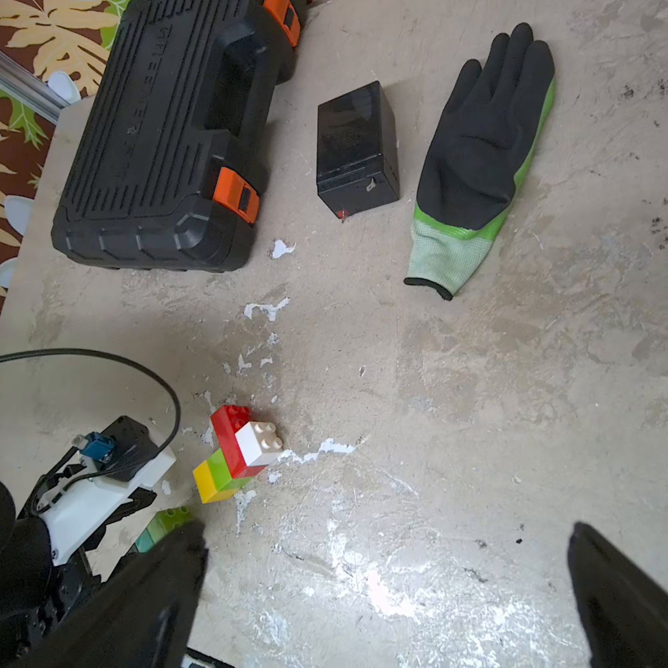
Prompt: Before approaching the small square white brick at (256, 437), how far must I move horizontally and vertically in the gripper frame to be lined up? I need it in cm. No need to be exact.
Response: 11 cm to the left, 15 cm down

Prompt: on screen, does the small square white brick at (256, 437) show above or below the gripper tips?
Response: above

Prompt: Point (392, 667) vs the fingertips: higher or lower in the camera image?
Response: lower

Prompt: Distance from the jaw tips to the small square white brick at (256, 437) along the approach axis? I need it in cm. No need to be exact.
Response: about 20 cm

